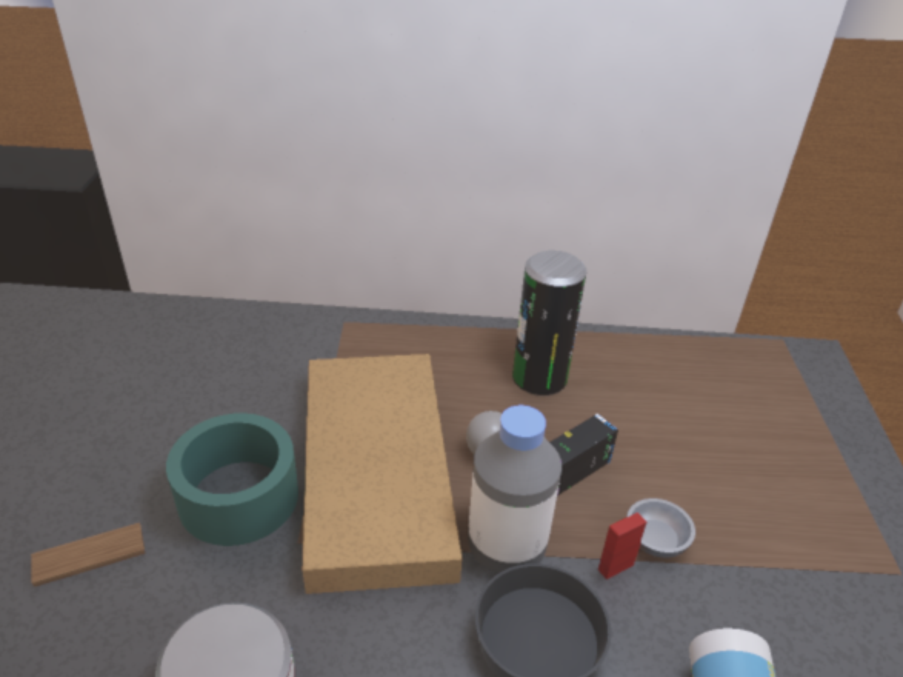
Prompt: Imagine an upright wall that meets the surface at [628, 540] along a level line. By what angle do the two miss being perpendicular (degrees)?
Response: about 89 deg

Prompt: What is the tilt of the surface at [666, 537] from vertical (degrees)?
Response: about 89 deg

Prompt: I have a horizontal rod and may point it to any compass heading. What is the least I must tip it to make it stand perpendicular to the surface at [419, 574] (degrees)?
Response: about 0 deg

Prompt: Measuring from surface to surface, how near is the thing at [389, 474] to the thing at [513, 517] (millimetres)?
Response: about 11mm

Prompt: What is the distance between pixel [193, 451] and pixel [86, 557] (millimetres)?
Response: about 109mm

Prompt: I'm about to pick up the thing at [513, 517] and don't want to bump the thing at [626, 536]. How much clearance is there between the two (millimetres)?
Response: about 40mm

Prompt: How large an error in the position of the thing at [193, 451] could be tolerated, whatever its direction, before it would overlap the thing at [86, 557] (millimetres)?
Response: about 29mm

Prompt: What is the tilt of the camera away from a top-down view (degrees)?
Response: about 52 deg

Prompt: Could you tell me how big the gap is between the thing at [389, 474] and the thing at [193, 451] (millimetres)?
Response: about 8mm

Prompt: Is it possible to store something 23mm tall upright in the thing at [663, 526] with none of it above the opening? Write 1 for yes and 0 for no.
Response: 0

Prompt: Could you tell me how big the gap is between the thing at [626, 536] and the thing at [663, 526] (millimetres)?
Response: about 8mm

